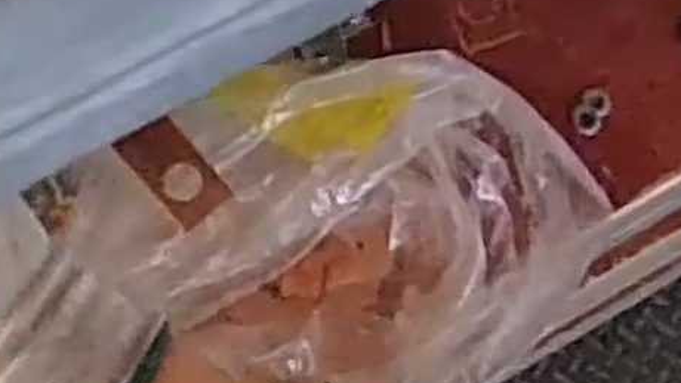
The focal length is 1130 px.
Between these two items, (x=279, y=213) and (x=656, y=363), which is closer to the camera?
(x=279, y=213)

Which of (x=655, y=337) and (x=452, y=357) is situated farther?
(x=655, y=337)

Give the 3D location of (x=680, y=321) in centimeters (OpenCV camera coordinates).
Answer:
(42.6, 16.4, 145.2)

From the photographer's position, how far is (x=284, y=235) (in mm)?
392

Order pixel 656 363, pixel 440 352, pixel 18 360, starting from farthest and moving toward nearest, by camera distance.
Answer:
pixel 656 363, pixel 440 352, pixel 18 360

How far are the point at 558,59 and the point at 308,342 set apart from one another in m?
0.180

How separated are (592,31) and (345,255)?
0.157 metres

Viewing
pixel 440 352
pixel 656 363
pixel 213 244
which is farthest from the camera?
pixel 656 363

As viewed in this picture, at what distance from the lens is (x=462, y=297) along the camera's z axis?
0.417m

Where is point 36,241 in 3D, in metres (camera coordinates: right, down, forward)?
(-0.089, 0.015, 0.326)

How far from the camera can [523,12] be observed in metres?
0.518

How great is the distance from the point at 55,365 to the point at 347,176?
0.126 meters

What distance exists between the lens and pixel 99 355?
0.319m

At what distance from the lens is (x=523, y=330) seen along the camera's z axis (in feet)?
1.374

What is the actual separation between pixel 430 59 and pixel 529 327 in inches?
4.18

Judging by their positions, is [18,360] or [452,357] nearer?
[18,360]

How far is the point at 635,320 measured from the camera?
1.450 m

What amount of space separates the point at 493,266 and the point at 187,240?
121mm

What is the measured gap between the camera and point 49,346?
31.4cm

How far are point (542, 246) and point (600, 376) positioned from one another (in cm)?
104.4

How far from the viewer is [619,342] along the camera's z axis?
1.442 meters

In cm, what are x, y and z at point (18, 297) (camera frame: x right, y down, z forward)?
(-9.1, 3.0, 31.7)

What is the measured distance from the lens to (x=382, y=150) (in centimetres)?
40.4
